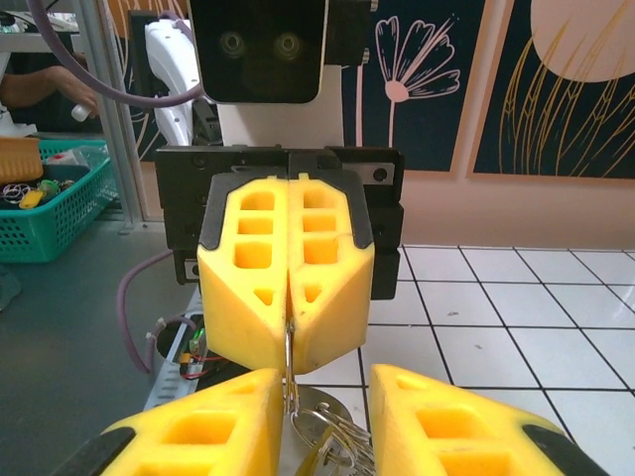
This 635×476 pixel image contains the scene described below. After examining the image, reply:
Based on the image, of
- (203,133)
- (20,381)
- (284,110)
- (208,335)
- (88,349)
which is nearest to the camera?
(208,335)

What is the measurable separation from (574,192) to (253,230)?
0.789 m

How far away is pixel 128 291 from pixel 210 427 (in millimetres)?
549

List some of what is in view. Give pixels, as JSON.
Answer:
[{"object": "keyring", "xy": [316, 416]}]

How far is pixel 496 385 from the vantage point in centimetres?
43.6

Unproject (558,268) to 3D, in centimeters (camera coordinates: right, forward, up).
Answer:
(40.1, 64.6, -4.3)

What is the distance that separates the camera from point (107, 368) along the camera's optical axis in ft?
1.439

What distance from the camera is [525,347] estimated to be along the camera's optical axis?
48.7 cm

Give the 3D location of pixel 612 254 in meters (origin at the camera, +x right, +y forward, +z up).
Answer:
(0.525, 0.690, -0.022)

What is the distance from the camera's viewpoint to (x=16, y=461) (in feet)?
1.142

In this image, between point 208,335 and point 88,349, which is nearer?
point 208,335

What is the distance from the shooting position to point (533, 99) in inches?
25.40

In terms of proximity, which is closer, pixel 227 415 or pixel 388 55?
pixel 227 415

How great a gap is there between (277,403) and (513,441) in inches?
1.75

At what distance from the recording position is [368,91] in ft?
2.091

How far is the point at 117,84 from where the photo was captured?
2.019 ft

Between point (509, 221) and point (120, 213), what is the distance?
0.751 metres

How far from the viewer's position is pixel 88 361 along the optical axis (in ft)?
1.463
